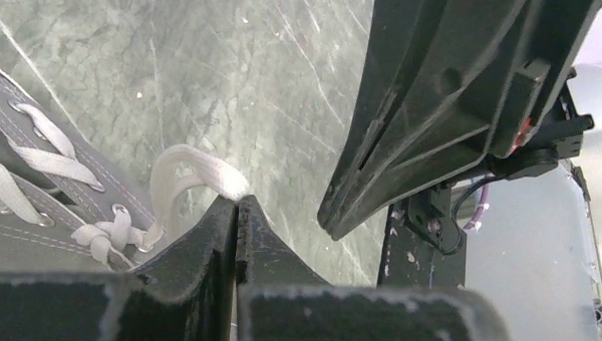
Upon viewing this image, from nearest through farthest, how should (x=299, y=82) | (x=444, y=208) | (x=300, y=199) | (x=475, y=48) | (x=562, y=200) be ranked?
(x=475, y=48) → (x=300, y=199) → (x=299, y=82) → (x=444, y=208) → (x=562, y=200)

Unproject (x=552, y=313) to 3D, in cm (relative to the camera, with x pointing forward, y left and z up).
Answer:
(61.7, -33.2, -18.9)

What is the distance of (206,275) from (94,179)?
0.13m

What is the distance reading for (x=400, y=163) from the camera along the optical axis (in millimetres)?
179

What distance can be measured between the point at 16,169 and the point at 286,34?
285 mm

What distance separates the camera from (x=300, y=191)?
1.151 ft

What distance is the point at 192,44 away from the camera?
31.5cm

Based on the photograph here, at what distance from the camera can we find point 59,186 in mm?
168

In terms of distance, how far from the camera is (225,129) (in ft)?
1.03

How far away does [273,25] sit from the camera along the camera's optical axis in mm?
389

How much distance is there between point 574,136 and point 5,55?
0.41 metres

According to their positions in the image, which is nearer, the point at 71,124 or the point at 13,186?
the point at 13,186

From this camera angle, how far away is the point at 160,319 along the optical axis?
0.04 metres

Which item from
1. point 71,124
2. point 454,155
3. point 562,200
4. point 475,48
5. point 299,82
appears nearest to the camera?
point 475,48

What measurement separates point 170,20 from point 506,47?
0.24 m

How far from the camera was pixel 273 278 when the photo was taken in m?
0.08

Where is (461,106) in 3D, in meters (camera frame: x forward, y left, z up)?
(0.187, -0.066, 0.027)

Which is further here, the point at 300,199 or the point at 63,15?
the point at 300,199

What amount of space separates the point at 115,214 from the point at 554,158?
0.37m

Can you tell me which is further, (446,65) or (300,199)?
(300,199)

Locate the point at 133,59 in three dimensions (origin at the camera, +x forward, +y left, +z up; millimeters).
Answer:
(277, 112, 74)

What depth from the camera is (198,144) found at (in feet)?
0.96

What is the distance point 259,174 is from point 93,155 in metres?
0.15
